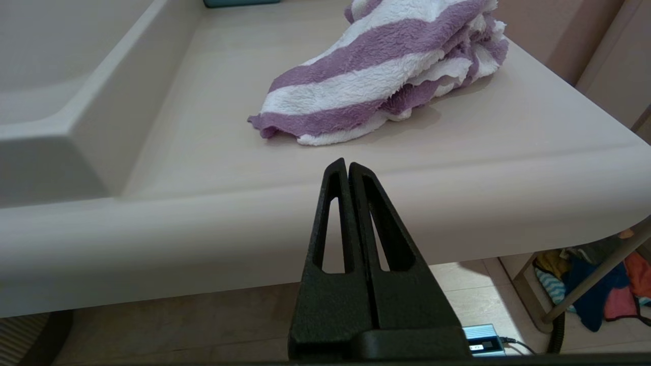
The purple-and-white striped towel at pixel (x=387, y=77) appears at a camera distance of 23 centimeters.
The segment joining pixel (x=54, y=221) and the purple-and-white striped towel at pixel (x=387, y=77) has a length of 24 centimeters.
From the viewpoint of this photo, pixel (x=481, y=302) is 96 centimeters away.
